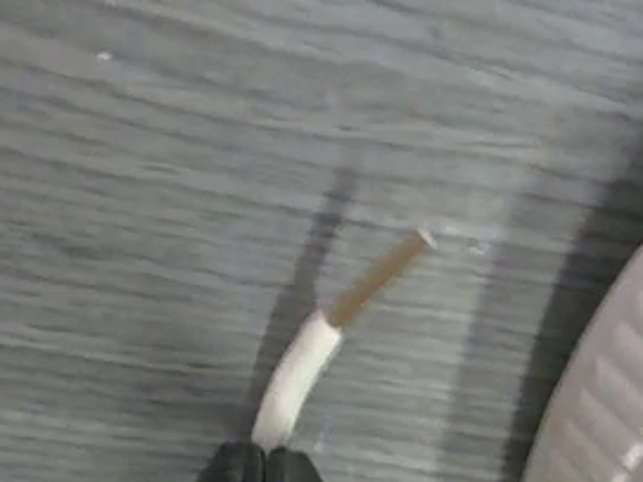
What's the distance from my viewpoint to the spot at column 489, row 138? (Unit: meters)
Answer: 0.144 m
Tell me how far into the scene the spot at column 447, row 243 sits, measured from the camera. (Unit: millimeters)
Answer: 147 mm
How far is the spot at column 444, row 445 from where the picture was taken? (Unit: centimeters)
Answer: 15.5 cm
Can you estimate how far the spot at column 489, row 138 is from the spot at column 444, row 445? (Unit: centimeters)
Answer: 4.6 cm
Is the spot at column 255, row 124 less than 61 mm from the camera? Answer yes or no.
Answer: no
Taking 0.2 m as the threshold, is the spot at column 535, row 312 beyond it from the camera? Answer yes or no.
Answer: no
